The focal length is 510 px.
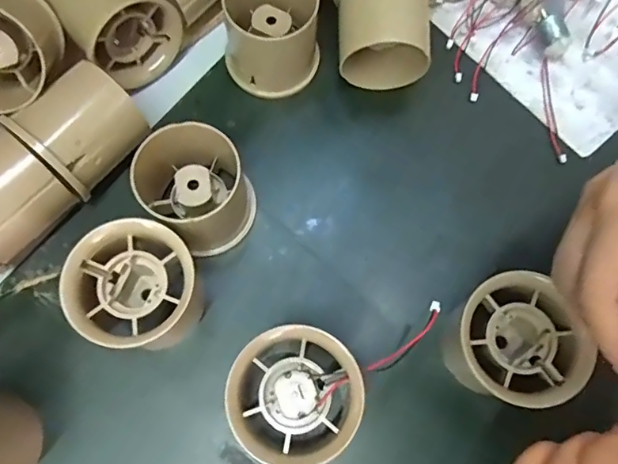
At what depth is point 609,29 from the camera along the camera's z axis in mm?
316

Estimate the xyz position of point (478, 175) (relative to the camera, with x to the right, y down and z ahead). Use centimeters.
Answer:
(10.0, -3.3, 29.8)

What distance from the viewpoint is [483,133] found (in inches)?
11.85

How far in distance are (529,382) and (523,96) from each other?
0.570 feet

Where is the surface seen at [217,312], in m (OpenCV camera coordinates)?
(-0.059, 0.052, 0.327)

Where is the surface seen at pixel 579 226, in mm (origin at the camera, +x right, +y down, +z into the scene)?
(101, -2, 188)

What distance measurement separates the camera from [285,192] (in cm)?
31.2

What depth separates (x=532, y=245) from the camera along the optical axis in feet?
0.94

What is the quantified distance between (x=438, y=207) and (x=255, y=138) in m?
0.12

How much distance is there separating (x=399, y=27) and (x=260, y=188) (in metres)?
0.12

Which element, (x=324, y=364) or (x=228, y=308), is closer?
(x=324, y=364)

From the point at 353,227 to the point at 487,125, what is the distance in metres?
0.10

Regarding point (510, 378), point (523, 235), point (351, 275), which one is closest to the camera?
point (510, 378)

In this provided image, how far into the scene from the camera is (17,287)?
0.870 ft

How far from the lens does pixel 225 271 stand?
323 millimetres

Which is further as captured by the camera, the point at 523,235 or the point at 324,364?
the point at 523,235

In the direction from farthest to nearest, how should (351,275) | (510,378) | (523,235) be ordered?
(351,275)
(523,235)
(510,378)

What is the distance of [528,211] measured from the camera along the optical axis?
29.1cm

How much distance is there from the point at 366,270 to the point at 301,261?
0.135 ft

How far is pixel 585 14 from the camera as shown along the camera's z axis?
32.4 centimetres

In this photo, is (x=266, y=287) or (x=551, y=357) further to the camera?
(x=266, y=287)

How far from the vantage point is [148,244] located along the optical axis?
0.23 metres

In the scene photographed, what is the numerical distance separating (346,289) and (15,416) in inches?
7.43
